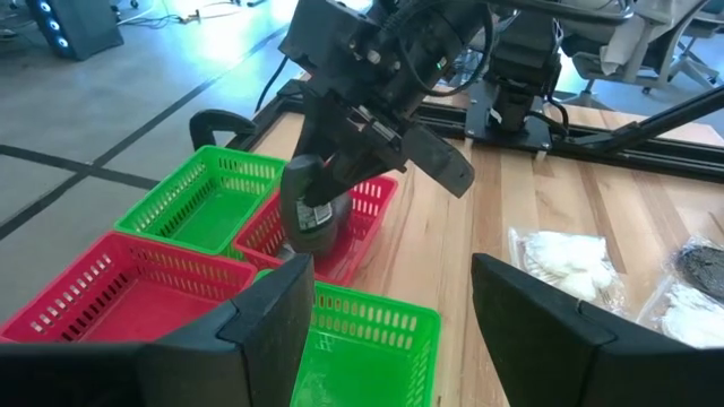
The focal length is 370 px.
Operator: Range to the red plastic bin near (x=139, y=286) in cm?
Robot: Depth: 35.3 centimetres.
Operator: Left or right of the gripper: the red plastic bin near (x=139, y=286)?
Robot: I'd say left.
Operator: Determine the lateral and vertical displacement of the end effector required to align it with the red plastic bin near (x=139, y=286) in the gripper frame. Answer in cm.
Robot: Move the gripper 22.9 centimetres to the left and 13.8 centimetres down.
